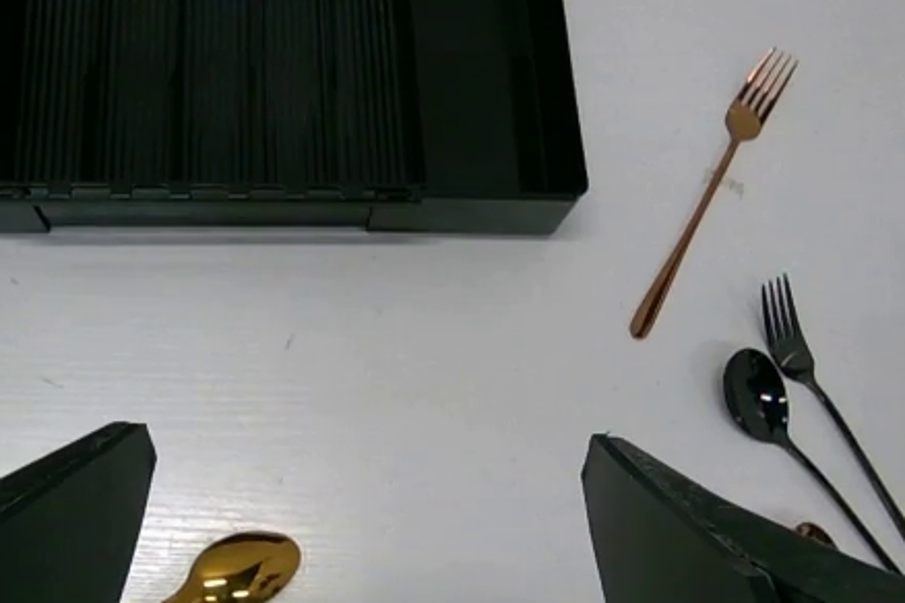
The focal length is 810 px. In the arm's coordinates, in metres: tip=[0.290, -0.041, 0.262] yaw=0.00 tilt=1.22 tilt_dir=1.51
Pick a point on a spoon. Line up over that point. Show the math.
Spoon: at (240, 573)
Spot straight below the gripper: (300, 565)
Error right in the picture ≈ -0.028 m
Error up in the picture ≈ -0.005 m
Picture right, in the arm's axes = (cos(yaw), sin(yaw)) = (cos(0.00), sin(0.00)) = (1.000, 0.000)
Picture up, in the arm's axes = (-sin(yaw), cos(yaw)) = (0.000, 1.000)
Move = error right × picture right + error up × picture up = -0.028 × (1.000, 0.000) + (-0.005) × (0.000, 1.000) = (-0.028, -0.005) m
Target = tip + move = (0.290, -0.041) + (-0.028, -0.005) = (0.262, -0.046) m
Distance to move = √((-0.028)² + (-0.005)²) = 0.028 m
Already lined up (within 0.02 m)? 0.028 ≥ 0.02, so no
